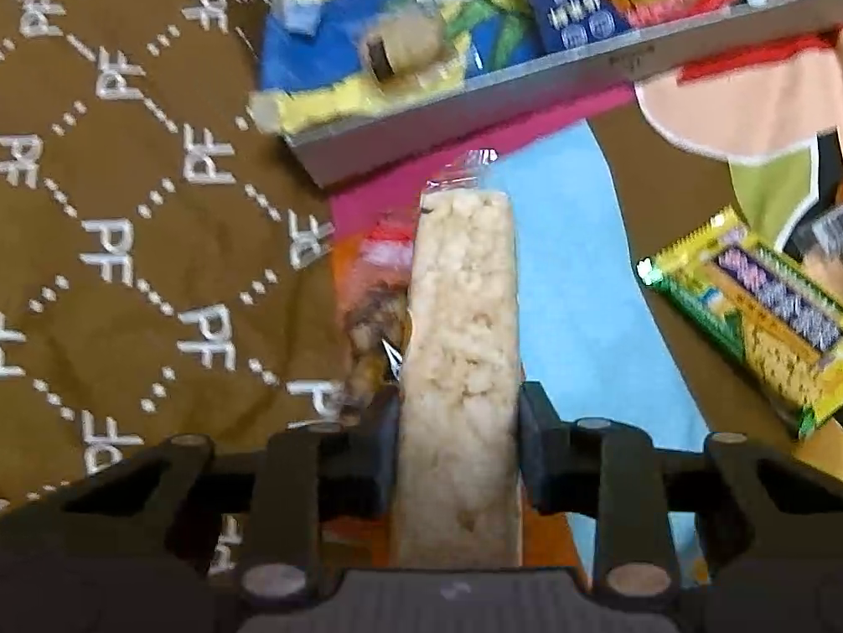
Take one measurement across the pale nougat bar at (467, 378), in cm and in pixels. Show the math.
Physical size ≈ 2.8 cm
Edge pixels: (401, 378), (520, 378)
Apparent size = 520 − 401 = 119 px
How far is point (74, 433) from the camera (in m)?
0.216
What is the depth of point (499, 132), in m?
0.294
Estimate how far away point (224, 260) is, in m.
0.280
